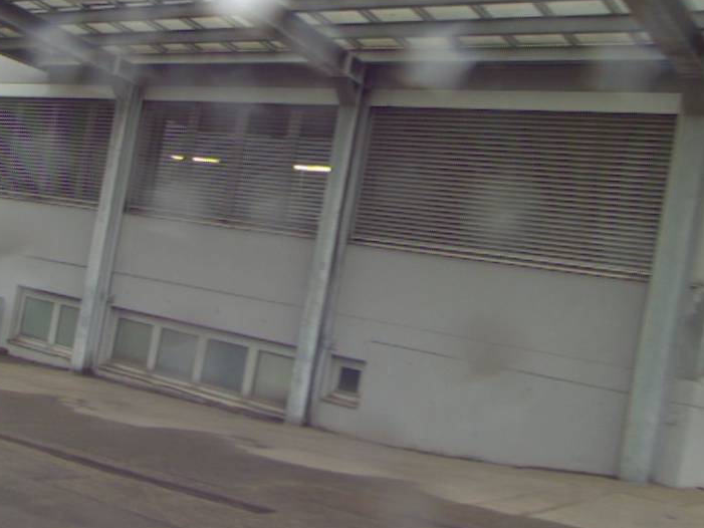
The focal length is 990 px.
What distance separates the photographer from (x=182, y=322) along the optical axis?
1549cm

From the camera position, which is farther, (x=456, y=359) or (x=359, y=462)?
(x=456, y=359)

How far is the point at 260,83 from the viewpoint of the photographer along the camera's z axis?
15.3 meters

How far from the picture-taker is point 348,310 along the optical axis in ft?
45.5

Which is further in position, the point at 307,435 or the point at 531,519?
the point at 307,435

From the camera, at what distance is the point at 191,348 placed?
51.0 ft

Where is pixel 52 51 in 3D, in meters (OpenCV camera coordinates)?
(-4.65, -3.17, 15.03)

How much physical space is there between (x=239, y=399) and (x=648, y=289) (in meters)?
6.13

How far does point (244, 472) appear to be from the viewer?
879 cm

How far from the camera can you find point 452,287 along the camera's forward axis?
13112 mm

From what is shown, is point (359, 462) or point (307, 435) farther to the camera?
point (307, 435)

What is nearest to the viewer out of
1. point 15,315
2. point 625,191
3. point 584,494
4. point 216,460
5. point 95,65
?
point 216,460

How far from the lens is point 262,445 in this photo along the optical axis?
11.2m

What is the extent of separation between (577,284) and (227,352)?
553 cm

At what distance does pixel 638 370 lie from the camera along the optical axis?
11.7 metres

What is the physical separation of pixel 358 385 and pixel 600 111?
4.64 m

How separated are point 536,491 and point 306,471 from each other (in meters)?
2.39

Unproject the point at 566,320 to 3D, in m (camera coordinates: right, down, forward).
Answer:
(2.53, 0.66, 12.25)

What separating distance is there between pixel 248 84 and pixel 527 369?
20.3 ft

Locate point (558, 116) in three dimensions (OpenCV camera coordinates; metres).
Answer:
(2.53, -1.76, 12.84)

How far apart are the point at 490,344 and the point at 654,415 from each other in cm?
222

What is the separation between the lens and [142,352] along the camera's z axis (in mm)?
16043

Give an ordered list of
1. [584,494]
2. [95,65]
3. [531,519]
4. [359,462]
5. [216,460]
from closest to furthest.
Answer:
[531,519], [216,460], [584,494], [359,462], [95,65]
